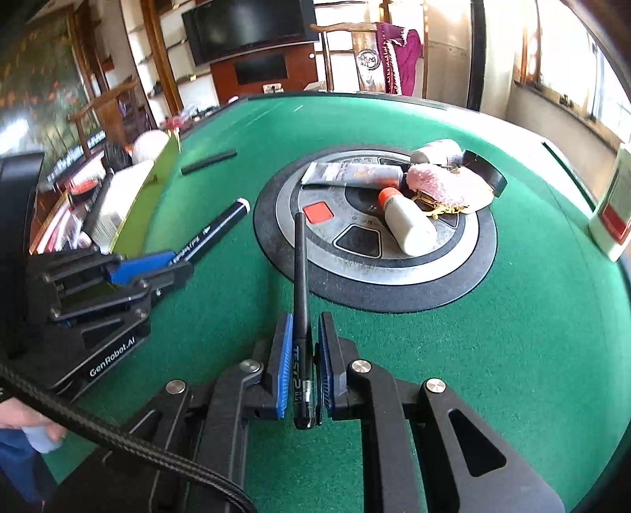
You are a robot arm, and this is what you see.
Along the camera's viewing axis, the spot at pixel (341, 135) is 12.4 inches out.
Checking the spot at pixel (419, 263) against the spot at pixel (167, 79), the one with less depth is the spot at pixel (419, 263).
The vector from the spot at pixel (341, 135) to the spot at pixel (286, 307) has a length of 10.7 inches.
The camera sees the spot at pixel (286, 307) at a depth of 6.1 inches.
In camera coordinates, the spot at pixel (231, 354) has a depth of 5.4 inches.
The distance of the spot at pixel (231, 354) from the spot at pixel (167, 79) is about 115.8 inches.
Between the spot at pixel (419, 263) and the spot at pixel (430, 351), the distance is 2.6 inches.
Looking through the camera, the spot at pixel (430, 351) is about 4.8 inches away.
